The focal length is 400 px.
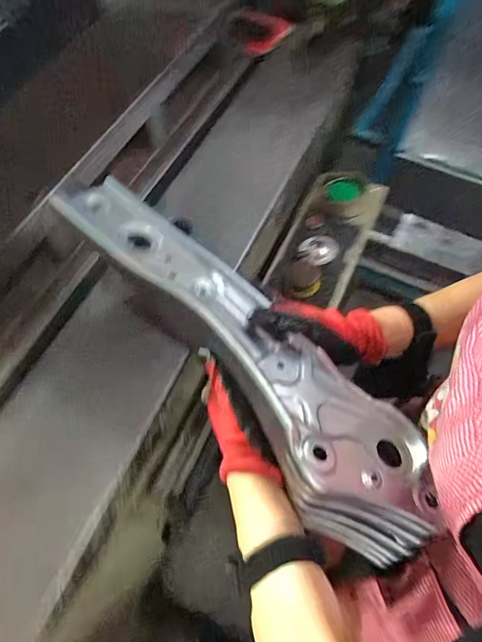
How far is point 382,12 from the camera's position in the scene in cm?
83.7

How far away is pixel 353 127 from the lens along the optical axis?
1112 mm

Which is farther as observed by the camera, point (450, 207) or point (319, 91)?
point (450, 207)

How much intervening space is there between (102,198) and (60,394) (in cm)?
30.1

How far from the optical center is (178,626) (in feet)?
3.516

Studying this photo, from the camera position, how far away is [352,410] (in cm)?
35.4

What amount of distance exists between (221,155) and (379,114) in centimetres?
53.3

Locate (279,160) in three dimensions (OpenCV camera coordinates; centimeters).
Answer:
(9.4, -39.1, 98.1)

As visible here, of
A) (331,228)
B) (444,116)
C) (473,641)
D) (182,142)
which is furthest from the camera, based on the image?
(444,116)

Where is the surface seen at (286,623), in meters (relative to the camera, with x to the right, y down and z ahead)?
(0.031, 0.205, 0.274)

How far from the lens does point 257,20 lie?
84.8 cm

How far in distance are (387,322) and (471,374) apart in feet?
0.472

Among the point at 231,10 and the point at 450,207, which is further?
the point at 450,207

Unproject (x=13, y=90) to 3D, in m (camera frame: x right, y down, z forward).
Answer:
(-0.326, -0.332, 0.580)

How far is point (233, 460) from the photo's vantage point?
36.7cm

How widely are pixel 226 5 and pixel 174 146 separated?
11.69 inches

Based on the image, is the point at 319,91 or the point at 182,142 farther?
the point at 319,91

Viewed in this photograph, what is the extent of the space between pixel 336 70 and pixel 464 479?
923mm

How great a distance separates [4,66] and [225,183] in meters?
0.463

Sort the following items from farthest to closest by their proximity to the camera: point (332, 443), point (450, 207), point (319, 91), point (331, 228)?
point (450, 207) → point (319, 91) → point (331, 228) → point (332, 443)

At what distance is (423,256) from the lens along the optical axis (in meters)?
1.698

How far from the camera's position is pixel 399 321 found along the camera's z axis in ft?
1.310

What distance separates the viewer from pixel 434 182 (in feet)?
3.910
